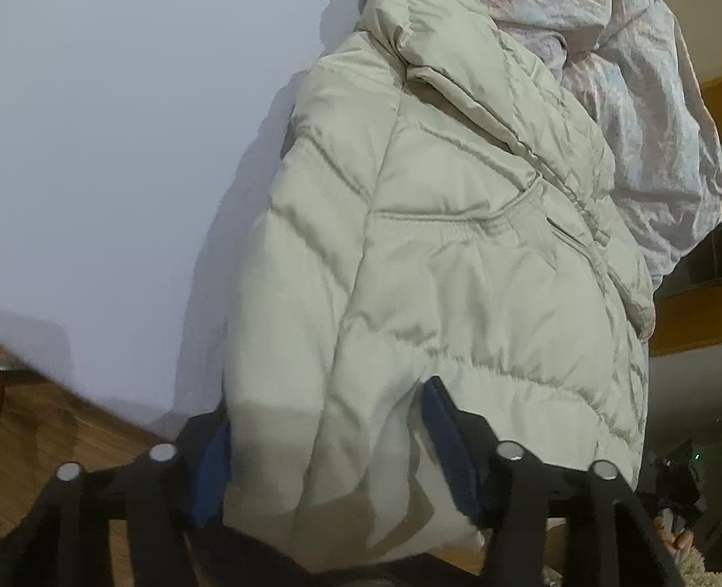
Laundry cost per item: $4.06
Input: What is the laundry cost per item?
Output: The laundry cost per item is $4.06.
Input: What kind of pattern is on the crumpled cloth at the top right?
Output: Mottled, in soft pastel colours
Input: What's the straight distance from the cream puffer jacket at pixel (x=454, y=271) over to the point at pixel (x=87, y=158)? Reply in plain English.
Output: They're about 17.0 centimetres apart.
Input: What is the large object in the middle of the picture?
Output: It is a quilted puffer jacket.
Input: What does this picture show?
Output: A black and blue gripper is at a pale puffer jacket lying on a smooth whitish surface, with a crumpled patterned cloth beside it and a wooden floor below.
